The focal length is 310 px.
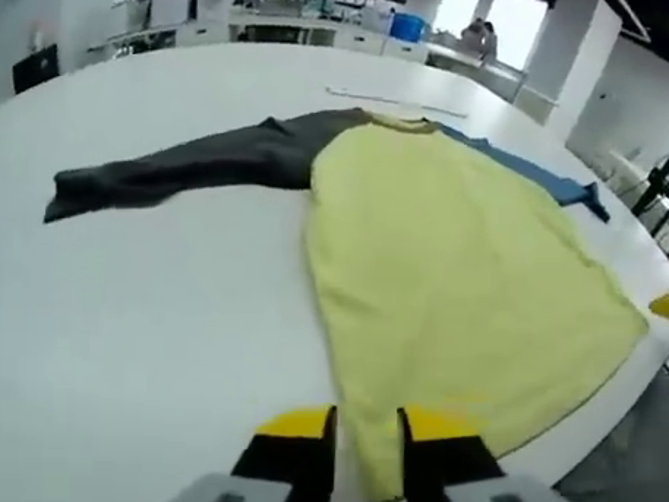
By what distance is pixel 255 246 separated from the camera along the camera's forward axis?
0.701 ft

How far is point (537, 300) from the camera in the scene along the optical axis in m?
0.222

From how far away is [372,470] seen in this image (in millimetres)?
123

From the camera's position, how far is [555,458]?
0.412 ft

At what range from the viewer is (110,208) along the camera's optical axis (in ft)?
0.713

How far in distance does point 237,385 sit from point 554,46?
5.208m

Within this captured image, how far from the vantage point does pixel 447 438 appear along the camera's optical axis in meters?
0.082

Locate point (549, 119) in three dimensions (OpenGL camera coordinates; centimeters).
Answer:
(295.4, 196.4, -330.3)

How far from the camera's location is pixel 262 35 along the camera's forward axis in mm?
2584

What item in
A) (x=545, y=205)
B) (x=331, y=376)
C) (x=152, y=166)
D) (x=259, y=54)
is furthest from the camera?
(x=259, y=54)

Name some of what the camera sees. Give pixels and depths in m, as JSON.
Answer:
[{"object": "white tabletop", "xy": [101, 328], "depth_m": 0.146}]

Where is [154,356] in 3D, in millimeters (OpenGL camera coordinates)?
(-102, -55, -144)

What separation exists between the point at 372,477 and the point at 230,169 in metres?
0.258

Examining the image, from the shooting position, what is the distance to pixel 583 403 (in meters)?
0.156

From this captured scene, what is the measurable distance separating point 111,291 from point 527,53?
589.7 cm

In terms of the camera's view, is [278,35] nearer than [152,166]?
No

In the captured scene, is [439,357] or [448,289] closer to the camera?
[439,357]

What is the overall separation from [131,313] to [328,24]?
9.186 ft
